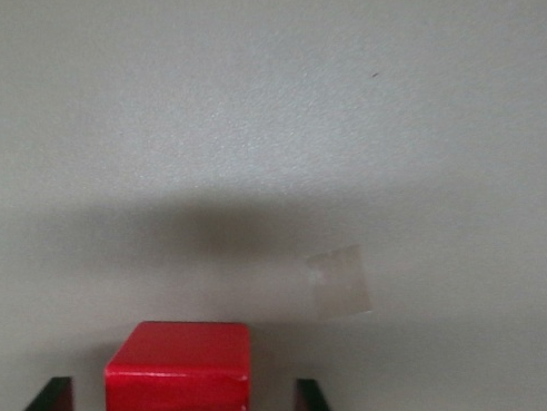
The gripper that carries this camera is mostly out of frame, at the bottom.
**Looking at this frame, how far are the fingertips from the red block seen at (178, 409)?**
Straight-line range from the fingertips to the red block seen at (178, 409): 2.2 centimeters.

